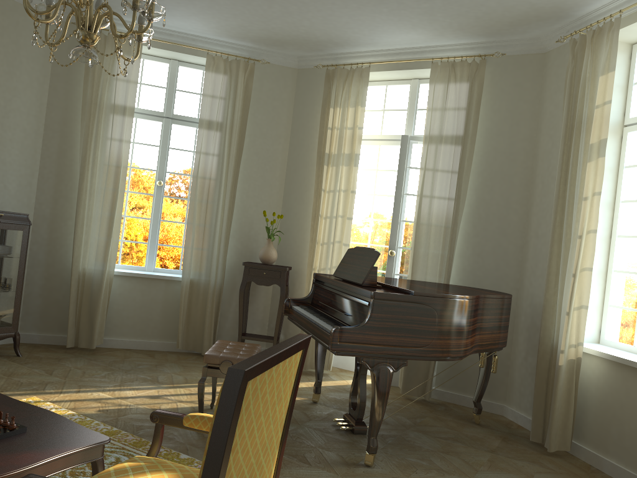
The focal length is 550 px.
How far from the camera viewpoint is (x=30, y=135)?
5.82 m

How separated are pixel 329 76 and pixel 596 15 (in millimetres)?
2757

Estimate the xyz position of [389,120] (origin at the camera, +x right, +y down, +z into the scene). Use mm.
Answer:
(824, -1371, 6381)

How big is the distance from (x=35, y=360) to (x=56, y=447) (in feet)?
11.5

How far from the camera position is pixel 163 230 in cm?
660

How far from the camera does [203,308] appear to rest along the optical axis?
20.6ft

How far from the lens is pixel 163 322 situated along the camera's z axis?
631 centimetres

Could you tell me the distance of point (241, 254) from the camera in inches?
257

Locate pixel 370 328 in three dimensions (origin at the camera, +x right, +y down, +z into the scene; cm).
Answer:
(34, 58, 356)

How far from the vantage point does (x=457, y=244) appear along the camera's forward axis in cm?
558

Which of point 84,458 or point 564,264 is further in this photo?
point 564,264

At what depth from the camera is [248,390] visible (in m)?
1.47

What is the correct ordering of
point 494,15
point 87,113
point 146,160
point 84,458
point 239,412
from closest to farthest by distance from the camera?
1. point 239,412
2. point 84,458
3. point 494,15
4. point 87,113
5. point 146,160

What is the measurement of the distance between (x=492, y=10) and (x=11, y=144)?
4.84 meters

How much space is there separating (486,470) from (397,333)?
1191mm

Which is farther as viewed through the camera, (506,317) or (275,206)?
(275,206)

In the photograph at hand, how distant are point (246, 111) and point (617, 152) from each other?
3817 mm

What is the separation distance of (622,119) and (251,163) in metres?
3.86

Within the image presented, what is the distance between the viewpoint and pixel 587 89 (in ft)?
14.7

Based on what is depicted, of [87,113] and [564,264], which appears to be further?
[87,113]

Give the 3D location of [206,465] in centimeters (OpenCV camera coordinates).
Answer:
(-28, 57, 139)

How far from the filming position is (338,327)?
3.51 meters

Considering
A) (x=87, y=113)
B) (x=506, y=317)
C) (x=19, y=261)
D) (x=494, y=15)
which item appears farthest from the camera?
(x=87, y=113)
